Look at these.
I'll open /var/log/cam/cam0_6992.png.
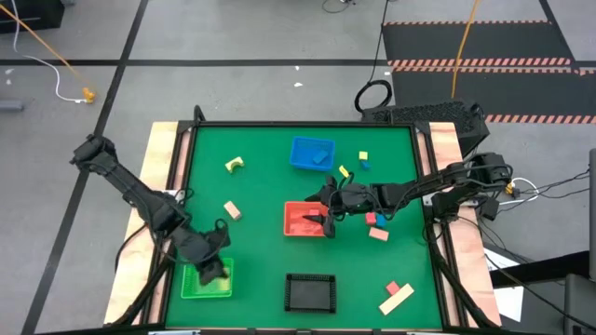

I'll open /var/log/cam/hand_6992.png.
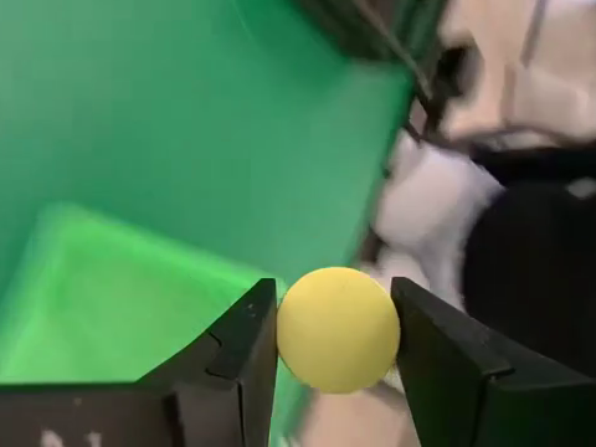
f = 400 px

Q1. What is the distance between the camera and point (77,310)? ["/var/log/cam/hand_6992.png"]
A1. around 19.0 cm

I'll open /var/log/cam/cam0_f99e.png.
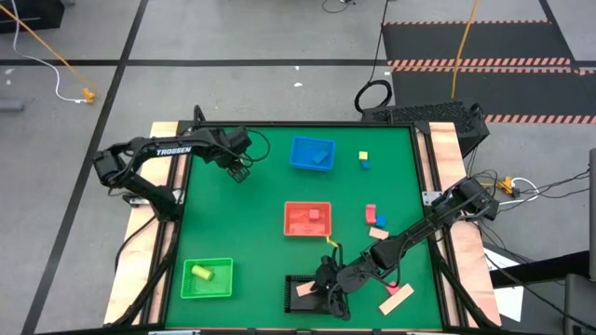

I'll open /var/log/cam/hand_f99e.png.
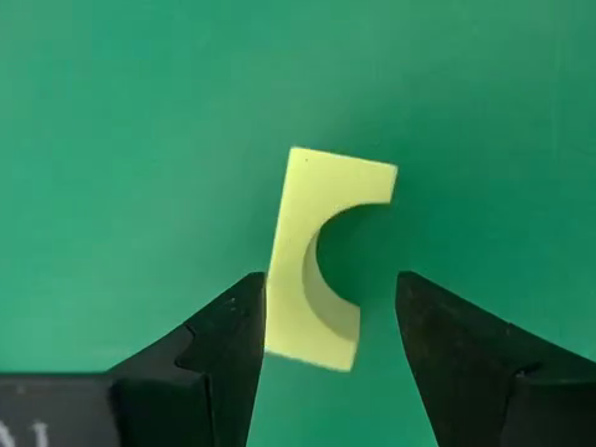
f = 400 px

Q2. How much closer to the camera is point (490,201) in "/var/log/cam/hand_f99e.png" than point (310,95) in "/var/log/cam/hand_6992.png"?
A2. 14.9 cm

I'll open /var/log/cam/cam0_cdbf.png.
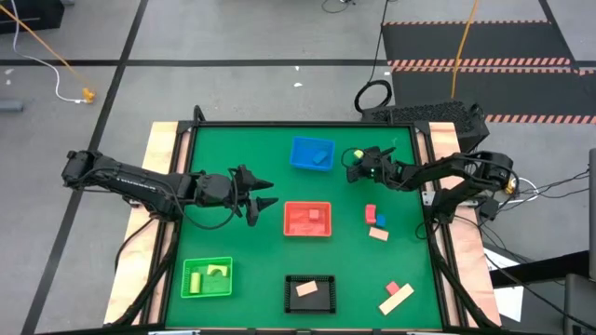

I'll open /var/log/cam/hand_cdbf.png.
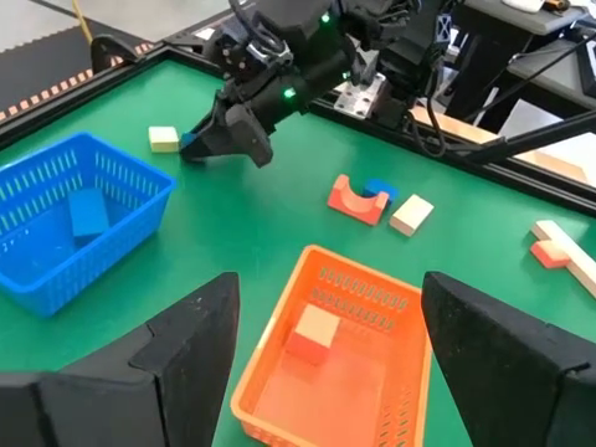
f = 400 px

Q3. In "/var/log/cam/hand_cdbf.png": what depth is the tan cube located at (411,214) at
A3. around 46.8 cm

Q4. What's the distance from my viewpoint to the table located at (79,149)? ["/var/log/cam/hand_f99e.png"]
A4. around 13.9 cm

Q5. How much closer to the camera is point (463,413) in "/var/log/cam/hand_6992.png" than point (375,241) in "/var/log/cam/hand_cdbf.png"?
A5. 37.5 cm

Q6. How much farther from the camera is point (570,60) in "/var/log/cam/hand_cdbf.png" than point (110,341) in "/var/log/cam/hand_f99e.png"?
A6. 78.5 cm

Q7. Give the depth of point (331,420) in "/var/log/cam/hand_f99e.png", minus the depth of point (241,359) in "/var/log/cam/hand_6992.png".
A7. 7.8 cm

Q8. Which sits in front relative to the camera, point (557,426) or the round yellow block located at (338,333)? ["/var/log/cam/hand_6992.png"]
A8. point (557,426)

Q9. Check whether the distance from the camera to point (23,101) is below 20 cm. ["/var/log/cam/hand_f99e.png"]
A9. yep

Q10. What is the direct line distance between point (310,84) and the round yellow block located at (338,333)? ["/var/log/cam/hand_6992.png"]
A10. around 21.4 cm

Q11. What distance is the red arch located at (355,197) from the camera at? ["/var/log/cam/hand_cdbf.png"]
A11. around 46.2 cm

